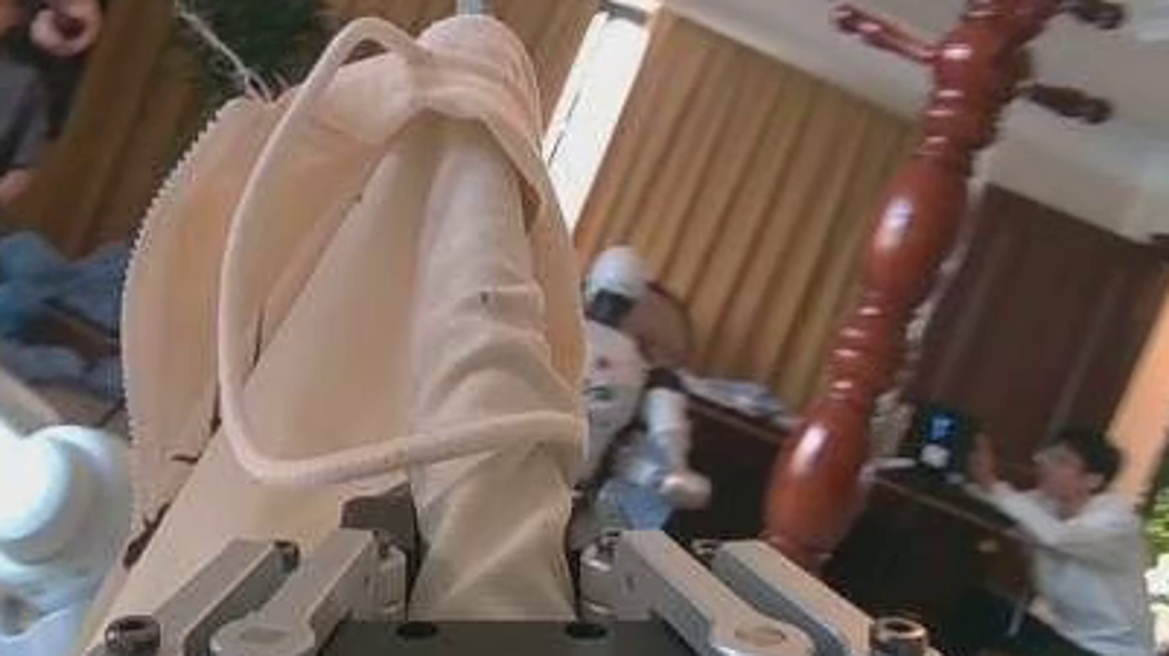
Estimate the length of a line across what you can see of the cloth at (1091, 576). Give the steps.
Physical span ≈ 36.4 cm
Edges: (1038, 604), (1145, 549)
Span in pixels = √((1145 − 1038)² + (604 − 549)²) = 120 px
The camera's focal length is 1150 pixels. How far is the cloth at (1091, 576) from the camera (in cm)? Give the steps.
Depth = focal length × physical span / span in pixels = 1150 × 36.4 / 120 = 348.8 cm
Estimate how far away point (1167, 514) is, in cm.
451.0
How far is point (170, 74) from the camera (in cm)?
485.6
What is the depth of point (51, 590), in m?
0.564
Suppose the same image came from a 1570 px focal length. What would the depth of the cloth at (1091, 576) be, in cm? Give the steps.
Depth = focal length × physical span / span in pixels = 1570 × 36.4 / 120 = 476.2 cm
